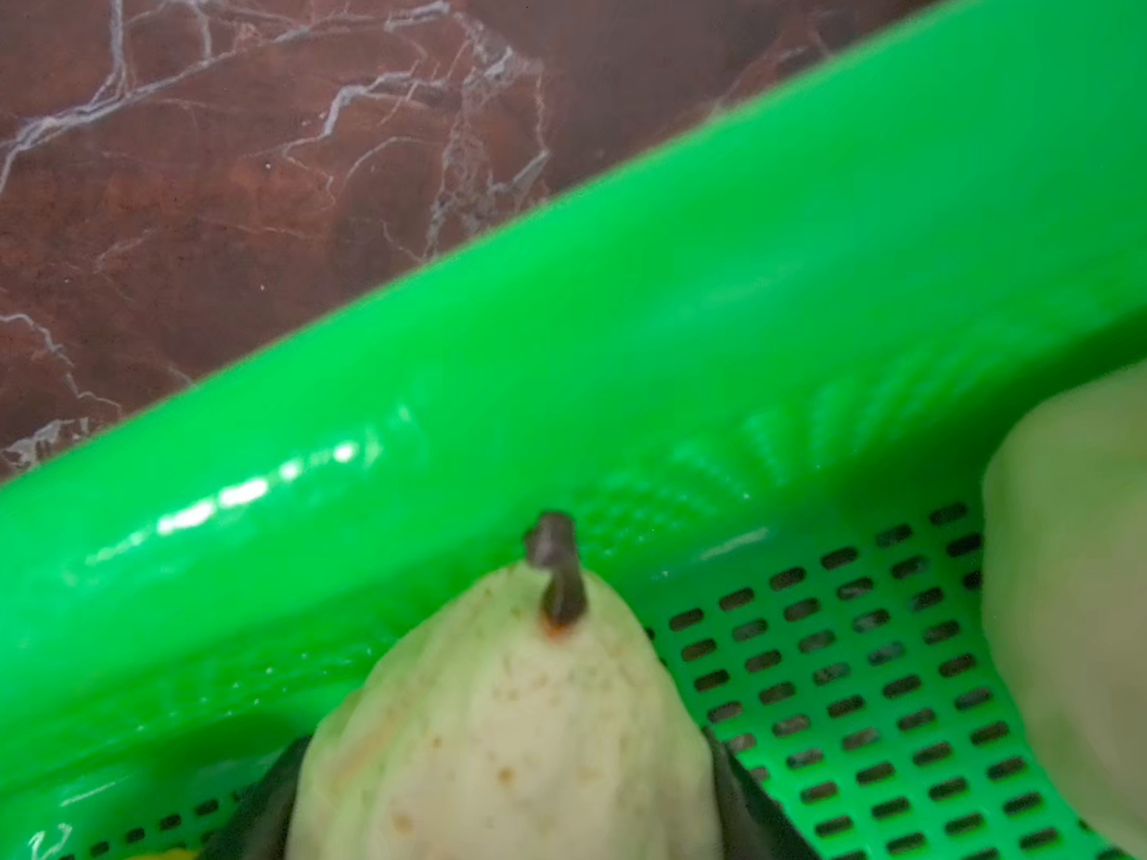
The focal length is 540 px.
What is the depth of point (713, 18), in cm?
13.7
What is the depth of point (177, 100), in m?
0.162
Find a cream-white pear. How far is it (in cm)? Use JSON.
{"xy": [499, 762], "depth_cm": 6.3}
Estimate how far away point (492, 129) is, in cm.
14.5
